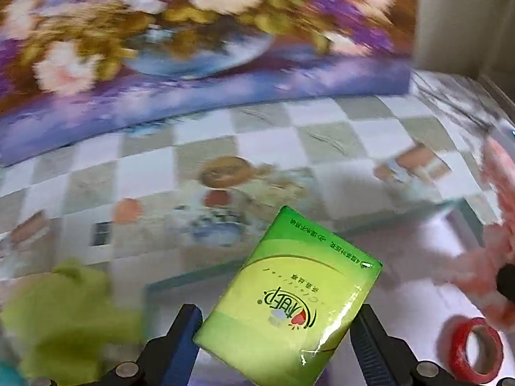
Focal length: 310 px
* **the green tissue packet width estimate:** 44 millimetres
